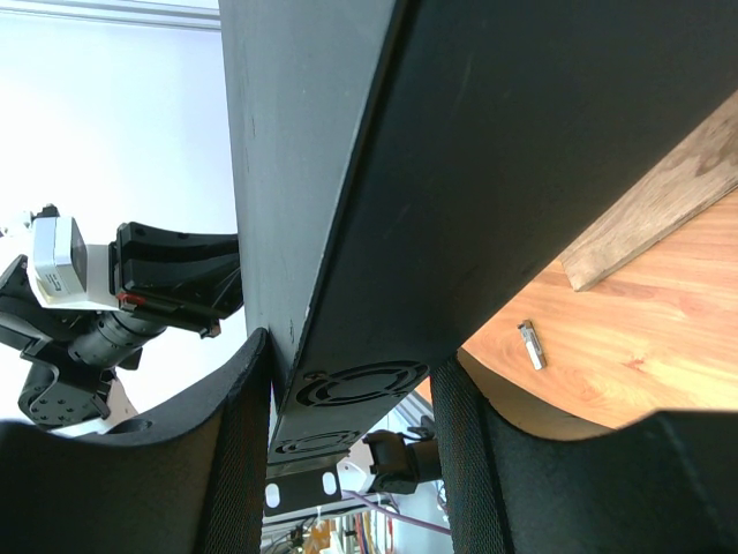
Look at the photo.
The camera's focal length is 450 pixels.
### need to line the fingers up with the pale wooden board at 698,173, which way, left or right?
Right for the pale wooden board at 698,173.

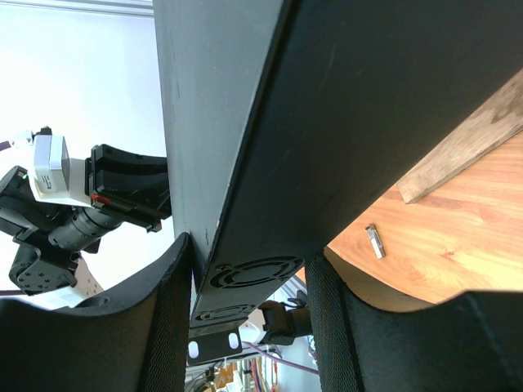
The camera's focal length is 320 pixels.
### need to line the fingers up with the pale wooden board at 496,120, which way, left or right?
Right for the pale wooden board at 496,120.

